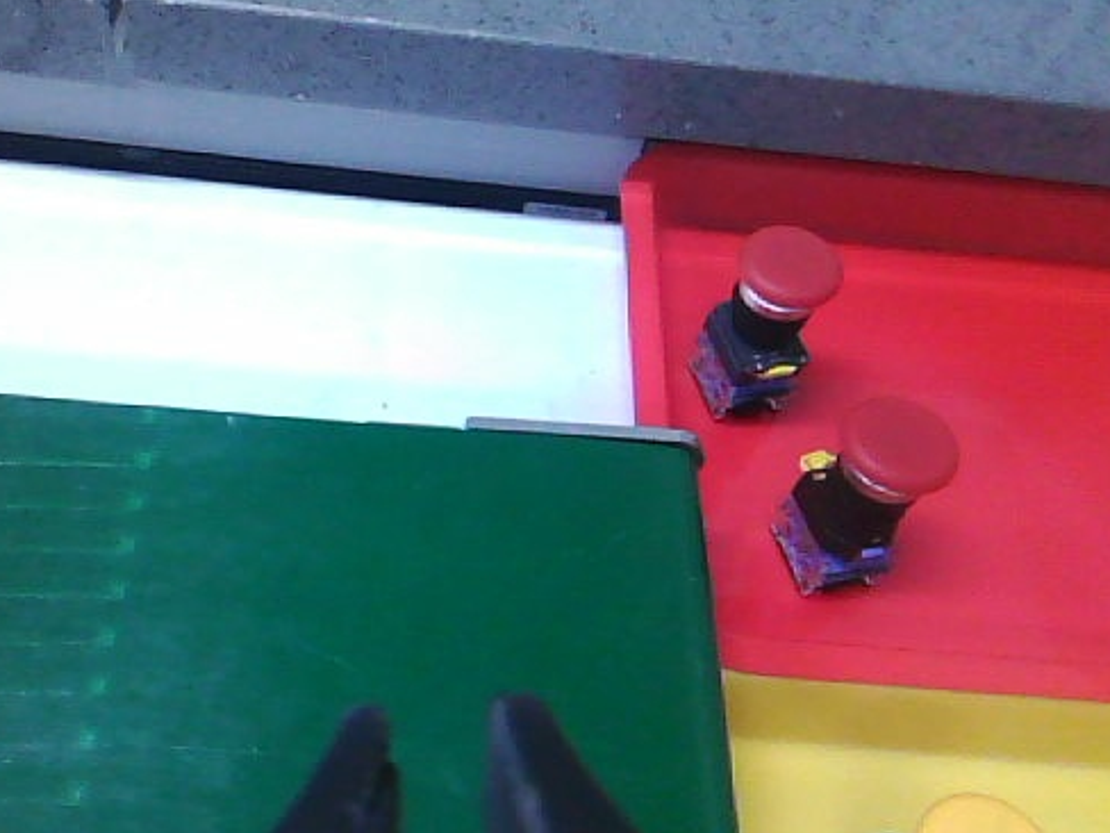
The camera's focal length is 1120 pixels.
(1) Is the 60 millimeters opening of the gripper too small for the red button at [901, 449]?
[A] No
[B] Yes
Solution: [A] No
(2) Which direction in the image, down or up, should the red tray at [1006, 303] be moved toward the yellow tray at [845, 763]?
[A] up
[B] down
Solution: [B] down
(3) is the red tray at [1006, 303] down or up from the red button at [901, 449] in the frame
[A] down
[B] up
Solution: [B] up
